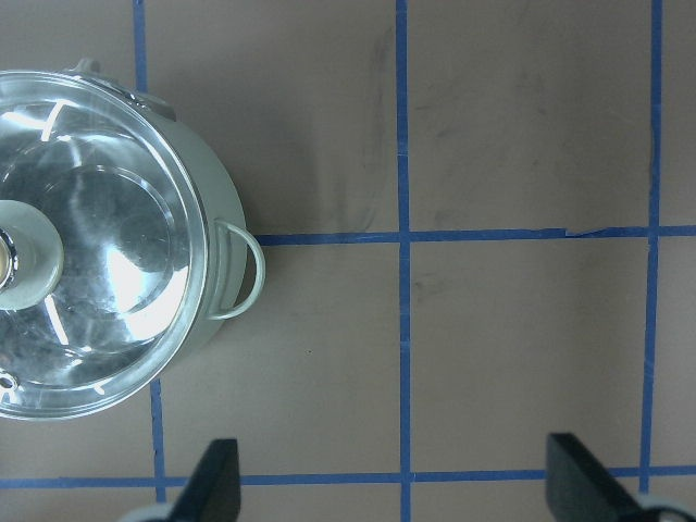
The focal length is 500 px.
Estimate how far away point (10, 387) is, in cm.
37.0
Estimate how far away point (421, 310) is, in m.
0.48
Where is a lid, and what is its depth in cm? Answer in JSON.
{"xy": [102, 228], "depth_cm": 41.4}
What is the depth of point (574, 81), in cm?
46.2
